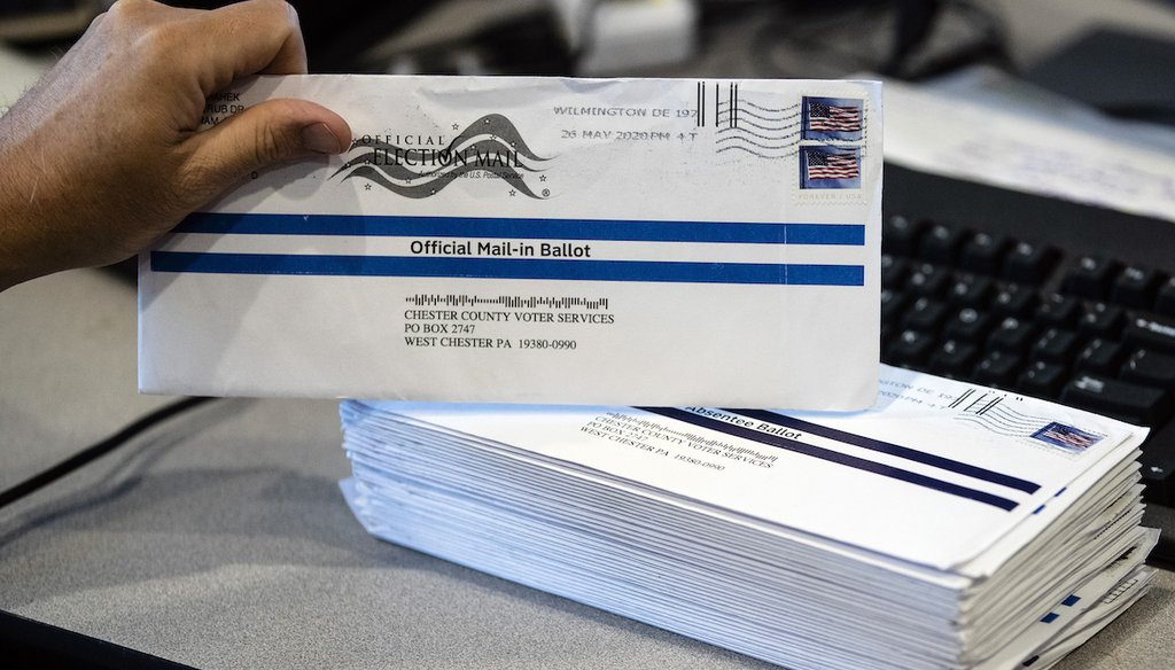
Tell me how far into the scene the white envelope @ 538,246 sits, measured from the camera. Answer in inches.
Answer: 23.0 inches
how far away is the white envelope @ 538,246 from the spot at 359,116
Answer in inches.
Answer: 2.8 inches
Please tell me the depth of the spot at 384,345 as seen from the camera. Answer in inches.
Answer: 23.3 inches
